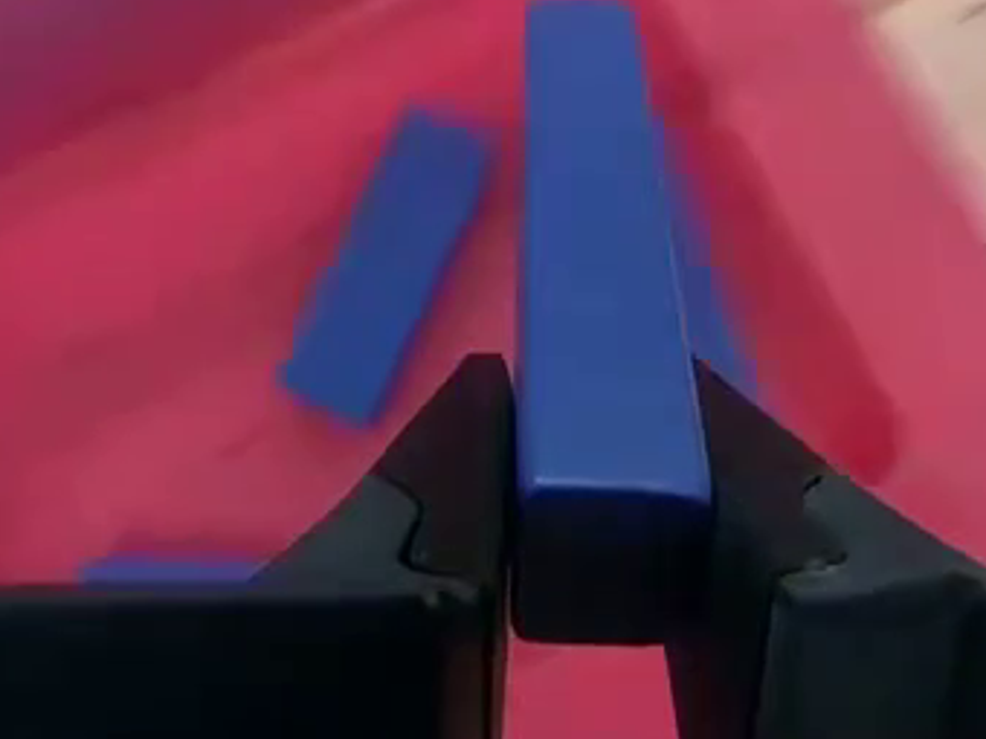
Input: Not the length, the width: how wide is the blue block at (424, 192)?
Output: Something like 2.6 centimeters.
Input: Estimate the physical length of the blue block at (424, 192) from the picture.
Output: It's 7.6 centimeters long.
